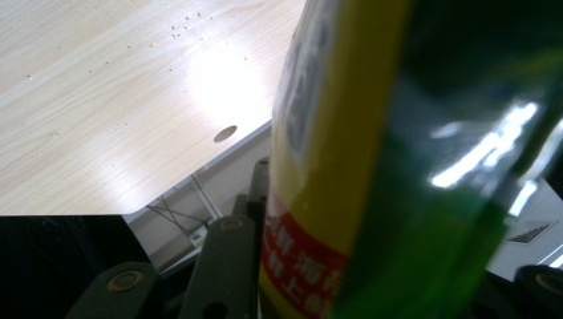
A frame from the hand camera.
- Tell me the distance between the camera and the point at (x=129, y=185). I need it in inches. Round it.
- 18 in
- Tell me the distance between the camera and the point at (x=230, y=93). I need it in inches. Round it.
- 16 in
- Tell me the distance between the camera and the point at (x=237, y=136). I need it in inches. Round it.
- 24 in
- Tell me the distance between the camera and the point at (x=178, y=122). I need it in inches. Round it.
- 15 in
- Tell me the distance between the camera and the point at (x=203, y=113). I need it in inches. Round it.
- 16 in
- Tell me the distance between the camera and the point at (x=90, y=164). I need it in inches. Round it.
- 14 in
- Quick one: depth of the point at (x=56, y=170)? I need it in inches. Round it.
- 12 in
